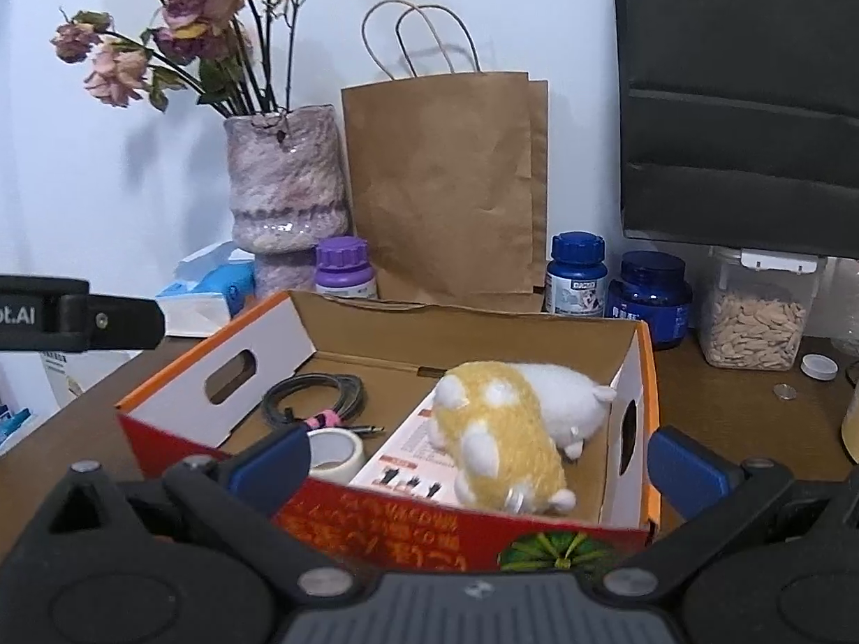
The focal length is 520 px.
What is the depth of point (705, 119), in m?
0.378
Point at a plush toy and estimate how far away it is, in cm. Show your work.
Position in the image: (488, 425)
Edges: (455, 461), (544, 427)
Size in pixels = sqrt((544 - 455)**2 + (461 - 427)**2) = 95 px
True size ~ 5.1 cm
Depth = focal length * true size / size in pixels = 520 * 5.1 / 95 = 27.9 cm
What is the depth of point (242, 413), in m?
0.383
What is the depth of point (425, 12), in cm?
49.7
